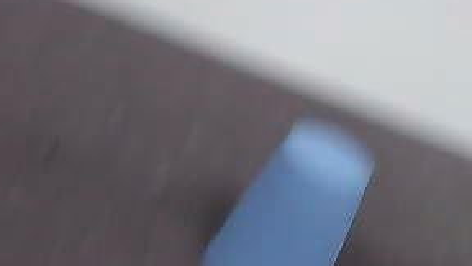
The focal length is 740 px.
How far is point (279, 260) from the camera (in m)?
0.446
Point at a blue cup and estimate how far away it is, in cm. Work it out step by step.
Location: (272, 255)
Edges: (239, 199), (340, 249)
Apparent span = √((340 - 239)² + (249 - 199)²) = 113 px
Physical span ≈ 7.3 cm
Depth = focal length · physical span / apparent span = 740 · 7.3 / 113 = 47.8 cm
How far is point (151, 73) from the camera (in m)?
0.705
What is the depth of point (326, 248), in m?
0.450
